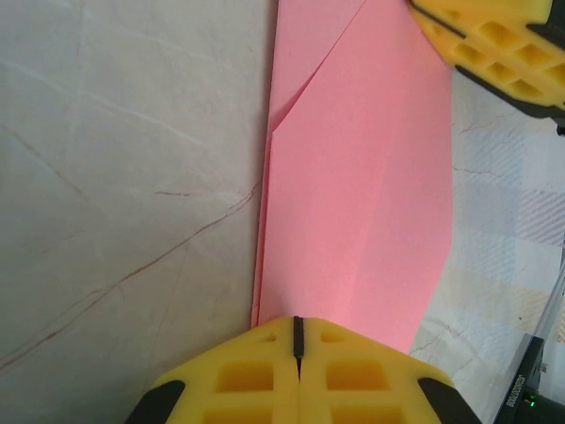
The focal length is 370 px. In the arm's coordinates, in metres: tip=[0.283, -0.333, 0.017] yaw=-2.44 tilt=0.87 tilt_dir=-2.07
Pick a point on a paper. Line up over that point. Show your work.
Paper: at (356, 225)
Going straight down, the gripper lands at: (287, 333)
Gap right in the image ≈ 0.028 m
Gap up in the image ≈ 0.024 m
Image right, in the arm's axes = (cos(yaw), sin(yaw)) = (cos(-2.44), sin(-2.44)) = (-0.764, -0.645)
Image up, in the arm's axes = (-sin(yaw), cos(yaw)) = (0.645, -0.764)
Move = gap right · image right + gap up · image up = 0.028 · (-0.764, -0.645) + 0.024 · (0.645, -0.764) = (-0.006, -0.036) m
Target = tip + move = (0.283, -0.333) + (-0.006, -0.036) = (0.277, -0.369) m
Distance to move = √((-0.006)² + (-0.036)²) = 0.036 m
Lined up already (within 0.02 m)? 0.036 ≥ 0.02, so no
